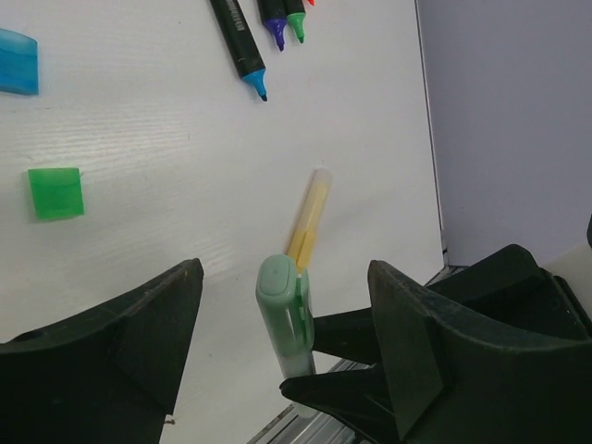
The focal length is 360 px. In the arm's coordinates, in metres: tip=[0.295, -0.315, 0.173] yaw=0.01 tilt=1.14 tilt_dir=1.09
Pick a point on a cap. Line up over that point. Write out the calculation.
Cap: at (281, 296)
Spot straight below the gripper: (132, 256)
Gap right in the image ≈ -0.016 m (measured parallel to the ground, though from here the point appears right of the landing spot)
Gap up in the image ≈ -0.009 m
Image right, in the arm's axes = (cos(yaw), sin(yaw)) = (cos(0.01), sin(0.01)) = (1.000, 0.010)
Image up, in the arm's axes = (-sin(yaw), cos(yaw)) = (-0.010, 1.000)
Move = gap right × image right + gap up × image up = -0.016 × (1.000, 0.010) + (-0.009) × (-0.010, 1.000) = (-0.016, -0.009) m
Target = tip + move = (0.295, -0.315) + (-0.016, -0.009) = (0.279, -0.324) m
Distance to move = √((-0.016)² + (-0.009)²) = 0.018 m
Lined up to begin with (within 0.02 m)? 0.018 < 0.02, so yes
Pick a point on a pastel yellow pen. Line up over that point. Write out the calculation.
Pastel yellow pen: at (310, 217)
Spot straight below the gripper: (132, 256)
Gap right in the image ≈ 0.177 m
Gap up in the image ≈ 0.034 m
Image right, in the arm's axes = (cos(yaw), sin(yaw)) = (cos(0.01), sin(0.01)) = (1.000, 0.010)
Image up, in the arm's axes = (-sin(yaw), cos(yaw)) = (-0.010, 1.000)
Move = gap right × image right + gap up × image up = 0.177 × (1.000, 0.010) + 0.034 × (-0.010, 1.000) = (0.177, 0.036) m
Target = tip + move = (0.295, -0.315) + (0.177, 0.036) = (0.472, -0.279) m
Distance to move = √(0.177² + 0.036²) = 0.181 m
Lined up to begin with (within 0.02 m)? 0.181 ≥ 0.02, so no
